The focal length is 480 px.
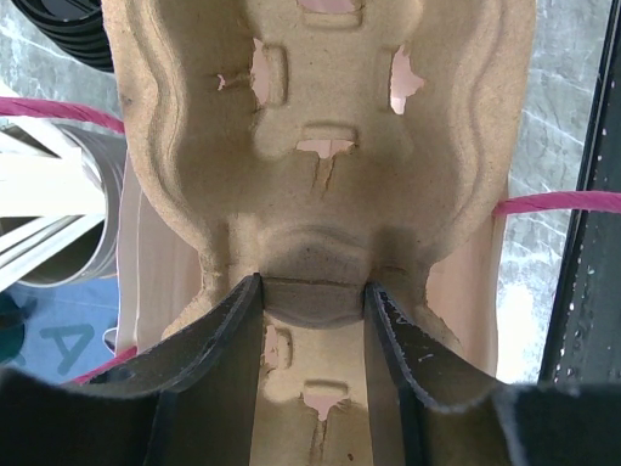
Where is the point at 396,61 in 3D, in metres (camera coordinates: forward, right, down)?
(0.148, 0.027, -0.054)

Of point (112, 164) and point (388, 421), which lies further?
point (112, 164)

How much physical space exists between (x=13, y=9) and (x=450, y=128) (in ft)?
1.747

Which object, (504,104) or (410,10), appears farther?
(410,10)

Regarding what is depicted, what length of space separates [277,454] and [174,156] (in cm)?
12.5

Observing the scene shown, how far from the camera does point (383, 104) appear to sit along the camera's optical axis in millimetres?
156

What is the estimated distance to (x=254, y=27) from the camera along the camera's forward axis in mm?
150

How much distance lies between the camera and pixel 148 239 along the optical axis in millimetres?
159

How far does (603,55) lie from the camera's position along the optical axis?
1.194 feet

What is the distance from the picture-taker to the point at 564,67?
1.218 feet

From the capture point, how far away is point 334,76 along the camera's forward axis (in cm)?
15.5

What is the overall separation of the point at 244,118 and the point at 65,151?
0.643 feet

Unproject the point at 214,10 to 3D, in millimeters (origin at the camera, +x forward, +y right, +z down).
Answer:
(137, -27, -63)

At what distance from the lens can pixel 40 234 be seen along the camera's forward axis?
13.22 inches

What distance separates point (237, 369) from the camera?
0.100 meters

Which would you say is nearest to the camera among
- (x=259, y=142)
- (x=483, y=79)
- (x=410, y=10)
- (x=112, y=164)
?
(x=483, y=79)

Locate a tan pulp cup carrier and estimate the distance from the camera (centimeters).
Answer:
[326,86], 15.8 centimeters

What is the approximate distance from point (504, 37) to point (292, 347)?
13.7cm
